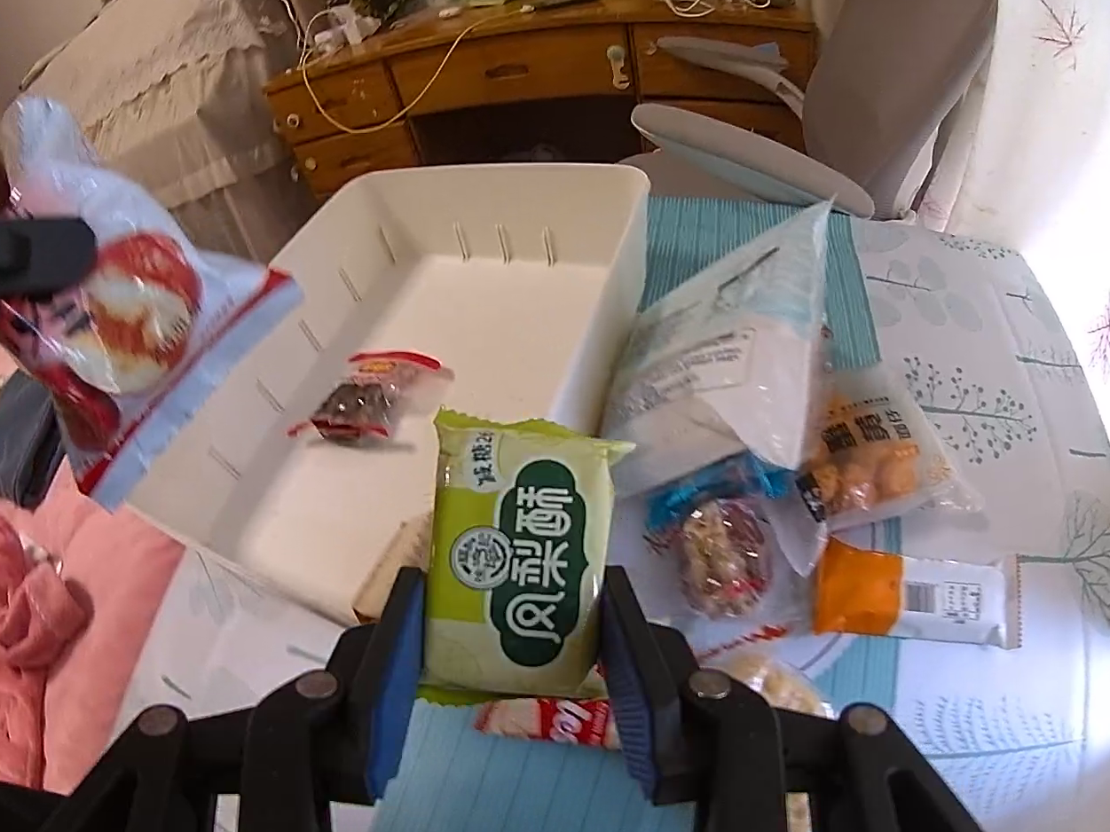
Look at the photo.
1. To get the round nut snack over to the red-edged wrapper, would it have to go right or left in the image?
a. left
b. right
a
2. The green pastry packet narrower than 1.9 cm?
a. No
b. Yes
a
3. To get to the green pastry packet, must the big pale blue bag at <730, 362> move right or left in the picture?
a. left
b. right
a
4. Which is it for the big pale blue bag at <730, 362> to reach the green pastry packet: farther from the camera, or closer to it?
a. closer
b. farther
a
5. The round nut snack is the target. Does the green pastry packet need to go farther from the camera or closer to it to reach it? Choose one.
a. closer
b. farther
b
6. To reach the red-edged wrapper, which is stationary, would the round nut snack move closer to the camera or farther from the camera?
a. closer
b. farther
b
